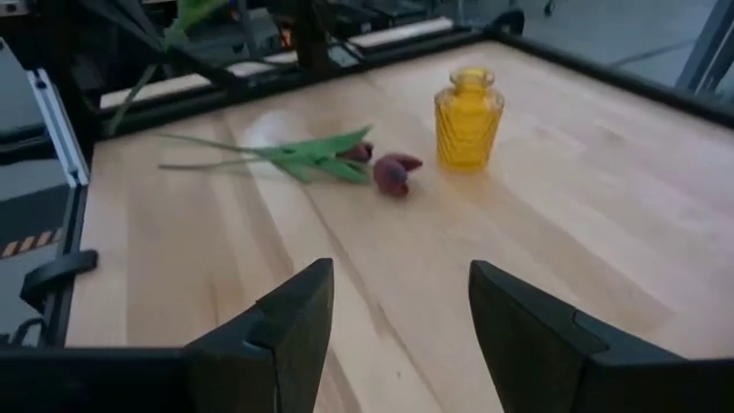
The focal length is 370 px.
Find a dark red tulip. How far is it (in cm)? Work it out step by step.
Location: (396, 164)
Edges: (384, 193), (402, 154)
Size in pixels = √((402 - 384)² + (193 - 154)²) = 43 px
Physical size ≈ 4.6 cm
Depth = focal length · physical size / size in pixels = 370 · 4.6 / 43 = 39.6 cm
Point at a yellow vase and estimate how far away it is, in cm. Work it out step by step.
Location: (470, 103)
Edges: (469, 68), (469, 171)
Size in pixels = 171 - 68 = 103 px
Physical size ≈ 11.0 cm
Depth = focal length · physical size / size in pixels = 370 · 11.0 / 103 = 39.5 cm
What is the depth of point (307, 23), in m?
0.57
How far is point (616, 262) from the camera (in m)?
0.31
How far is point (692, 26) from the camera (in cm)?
297.8
